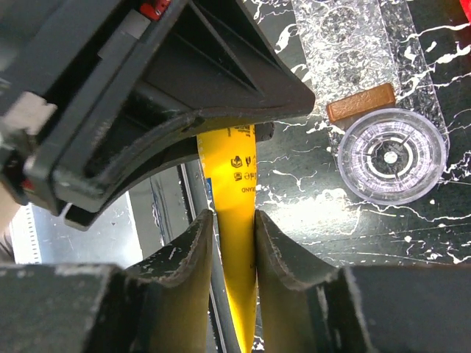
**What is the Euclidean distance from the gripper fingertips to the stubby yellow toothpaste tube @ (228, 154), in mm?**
Distance is 39 millimeters.

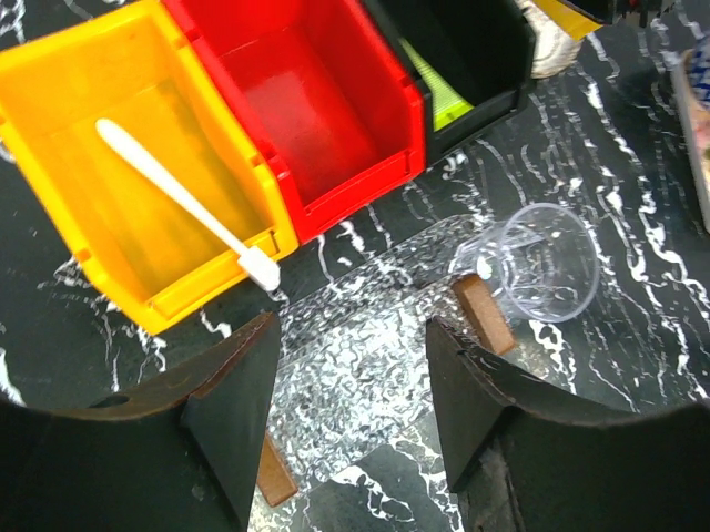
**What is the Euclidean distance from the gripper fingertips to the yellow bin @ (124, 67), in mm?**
Distance is 272 millimeters.

